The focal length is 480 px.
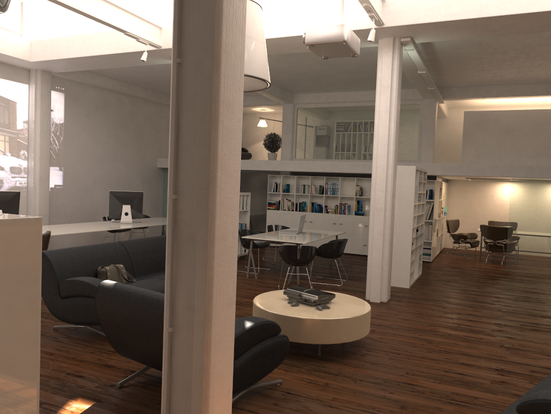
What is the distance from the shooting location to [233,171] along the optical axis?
350 cm

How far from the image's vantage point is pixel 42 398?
15.3 feet

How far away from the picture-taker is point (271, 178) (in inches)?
663

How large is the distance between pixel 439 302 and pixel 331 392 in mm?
5074

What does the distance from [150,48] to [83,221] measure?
6865 mm

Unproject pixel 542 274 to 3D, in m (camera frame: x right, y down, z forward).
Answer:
(7.35, 1.86, 13.13)

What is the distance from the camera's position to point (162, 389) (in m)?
3.49

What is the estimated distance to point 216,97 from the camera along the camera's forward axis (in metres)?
3.26

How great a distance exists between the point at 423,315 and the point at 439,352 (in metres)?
1.89

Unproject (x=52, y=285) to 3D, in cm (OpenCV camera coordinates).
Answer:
(-305, 107, 652)

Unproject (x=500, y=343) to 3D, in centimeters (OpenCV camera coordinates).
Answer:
(329, 199, 698)

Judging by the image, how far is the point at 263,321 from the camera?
4.80 meters

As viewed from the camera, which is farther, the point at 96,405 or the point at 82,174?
the point at 82,174

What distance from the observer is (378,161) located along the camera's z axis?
29.8 ft

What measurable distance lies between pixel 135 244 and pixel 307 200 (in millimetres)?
8964

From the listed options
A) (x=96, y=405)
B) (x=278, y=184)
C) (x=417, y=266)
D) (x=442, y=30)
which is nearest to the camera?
(x=96, y=405)

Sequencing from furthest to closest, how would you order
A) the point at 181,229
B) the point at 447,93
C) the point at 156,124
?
the point at 156,124 → the point at 447,93 → the point at 181,229

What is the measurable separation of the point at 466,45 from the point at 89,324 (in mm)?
9171

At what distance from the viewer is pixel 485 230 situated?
14.8 m

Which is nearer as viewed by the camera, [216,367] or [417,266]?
[216,367]

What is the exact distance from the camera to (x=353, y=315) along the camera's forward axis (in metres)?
6.02

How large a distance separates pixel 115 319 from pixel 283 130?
12896mm

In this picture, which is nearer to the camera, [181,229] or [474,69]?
[181,229]
